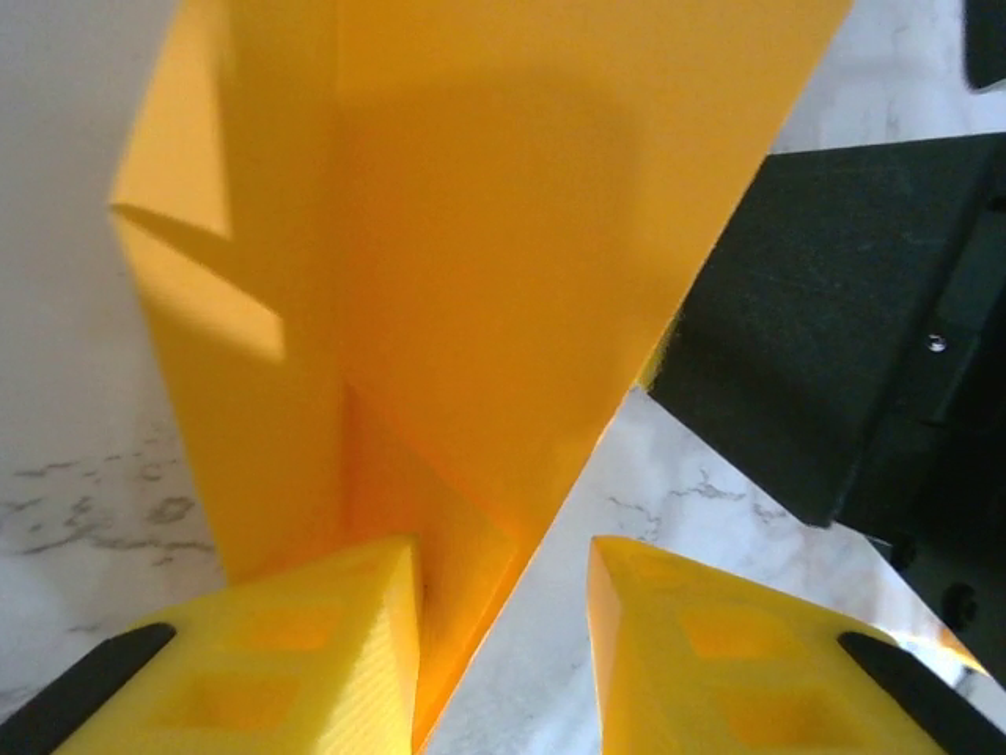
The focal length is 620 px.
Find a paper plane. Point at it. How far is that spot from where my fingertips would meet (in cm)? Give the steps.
Where the fingertips would meet: pixel (507, 566), depth ≈ 9.5 cm
Paper plane: pixel (472, 236), depth ≈ 9.3 cm
Forward = object depth - fingertip depth = 9.3 - 9.5 = -0.2 cm
Right of the fingertips ≈ -0.5 cm
Down from the fingertips ≈ -5.0 cm
Total distance = √(forward² + right² + down²) = √((-0.2)² + (-0.5)² + (-5.0)²) = 5.0 cm
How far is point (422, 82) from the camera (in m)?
0.092
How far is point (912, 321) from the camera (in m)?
0.082
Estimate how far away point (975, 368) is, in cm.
8.6
